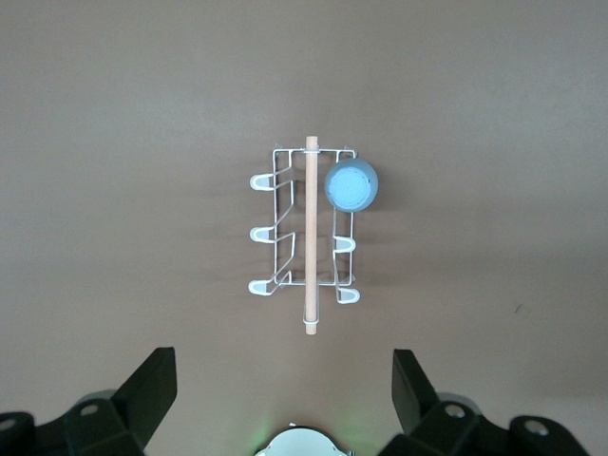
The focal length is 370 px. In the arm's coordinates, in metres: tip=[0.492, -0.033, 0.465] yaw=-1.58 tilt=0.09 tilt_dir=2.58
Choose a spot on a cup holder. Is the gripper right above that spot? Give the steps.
Cup holder: at (311, 238)
Where the gripper would land: (310, 242)
Error right in the image ≈ 0.001 m
Error up in the image ≈ 0.004 m
Image right, in the arm's axes = (cos(yaw), sin(yaw)) = (cos(-1.58), sin(-1.58)) = (-0.009, -1.000)
Image up, in the arm's axes = (-sin(yaw), cos(yaw)) = (1.000, -0.009)
Move = error right * image right + error up * image up = 0.001 * (-0.009, -1.000) + 0.004 * (1.000, -0.009) = (0.004, -0.001) m
Goal = tip + move = (0.492, -0.033) + (0.004, -0.001) = (0.496, -0.034) m
Length of the move = sqrt(0.004^2 + (-0.001)^2) = 0.004 m
Lined up (within 0.02 m)? 0.004 < 0.02, so yes
